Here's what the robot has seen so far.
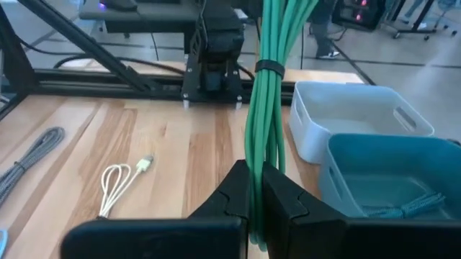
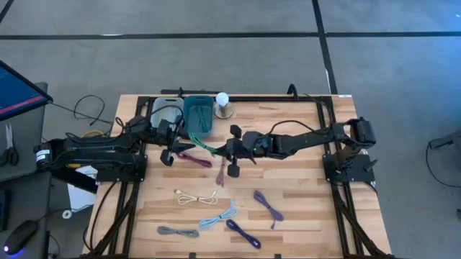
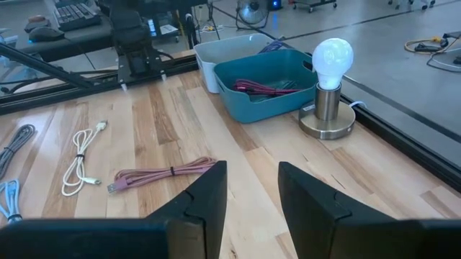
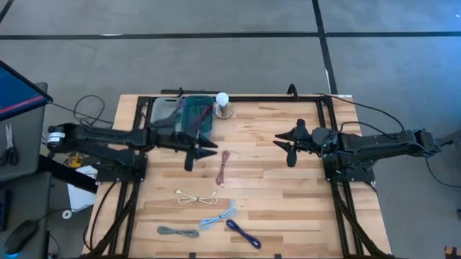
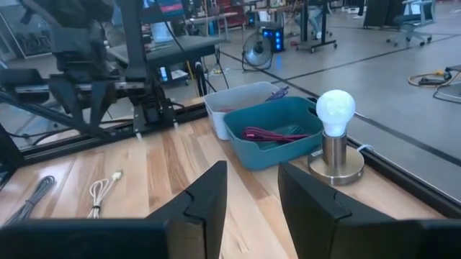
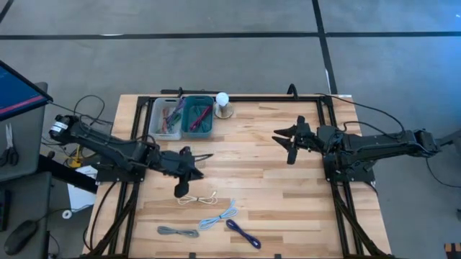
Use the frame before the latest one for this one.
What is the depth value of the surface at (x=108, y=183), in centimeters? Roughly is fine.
49
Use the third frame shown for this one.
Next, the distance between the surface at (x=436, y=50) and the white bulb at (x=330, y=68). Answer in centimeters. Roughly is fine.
324
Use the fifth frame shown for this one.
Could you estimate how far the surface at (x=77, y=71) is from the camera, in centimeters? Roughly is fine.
34
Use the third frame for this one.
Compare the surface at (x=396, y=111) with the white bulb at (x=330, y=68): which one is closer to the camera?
white bulb at (x=330, y=68)
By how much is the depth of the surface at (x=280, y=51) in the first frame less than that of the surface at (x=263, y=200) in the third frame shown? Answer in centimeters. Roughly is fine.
22
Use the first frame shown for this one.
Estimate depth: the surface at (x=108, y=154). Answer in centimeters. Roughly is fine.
36
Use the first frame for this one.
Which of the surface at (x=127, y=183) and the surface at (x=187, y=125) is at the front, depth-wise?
surface at (x=127, y=183)
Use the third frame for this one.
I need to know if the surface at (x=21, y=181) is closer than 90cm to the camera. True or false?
True
